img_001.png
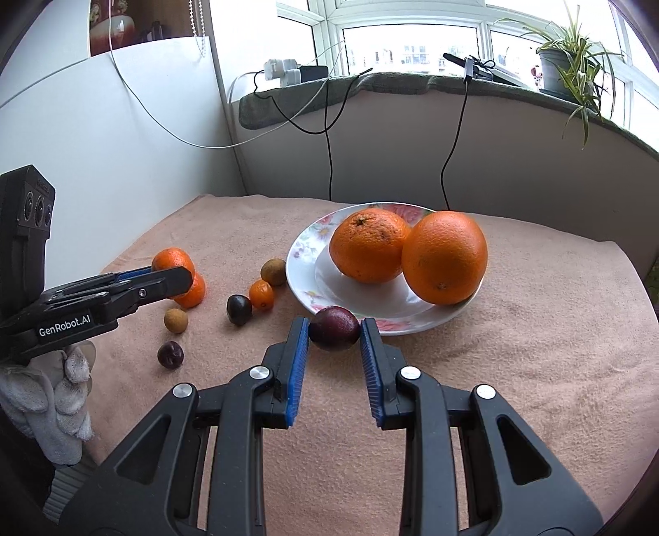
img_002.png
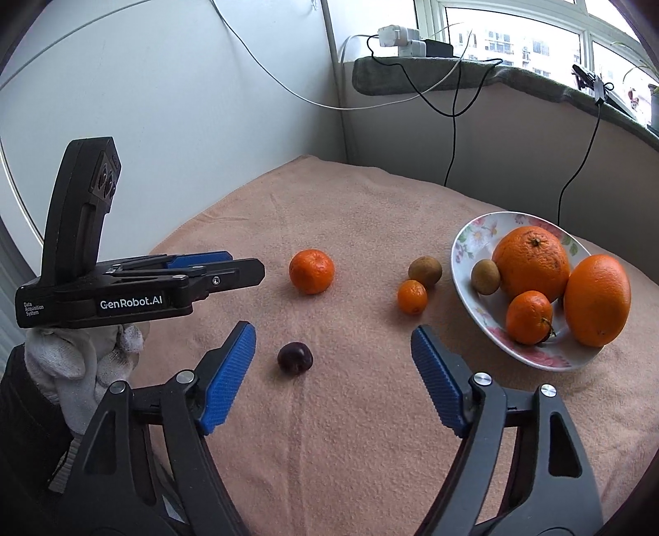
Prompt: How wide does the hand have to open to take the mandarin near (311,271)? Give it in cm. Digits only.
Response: 4

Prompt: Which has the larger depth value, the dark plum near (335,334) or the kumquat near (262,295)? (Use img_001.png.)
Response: kumquat

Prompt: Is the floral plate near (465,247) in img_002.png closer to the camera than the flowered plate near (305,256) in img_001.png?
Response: yes

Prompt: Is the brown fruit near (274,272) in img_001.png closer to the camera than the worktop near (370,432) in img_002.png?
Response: no

